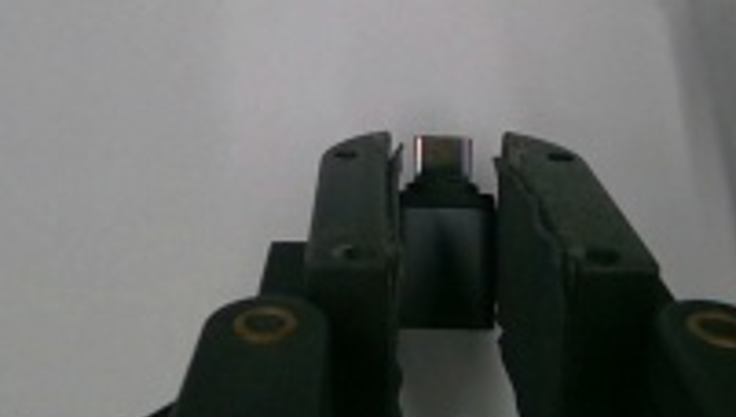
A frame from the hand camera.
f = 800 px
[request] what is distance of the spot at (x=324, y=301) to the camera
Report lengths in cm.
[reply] 7.3
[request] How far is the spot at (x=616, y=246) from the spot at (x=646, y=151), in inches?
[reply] 2.2
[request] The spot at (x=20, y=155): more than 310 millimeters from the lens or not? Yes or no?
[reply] no
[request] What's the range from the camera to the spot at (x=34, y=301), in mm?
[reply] 122
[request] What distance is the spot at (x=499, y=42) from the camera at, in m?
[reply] 0.127
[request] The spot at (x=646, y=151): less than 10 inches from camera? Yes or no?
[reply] yes
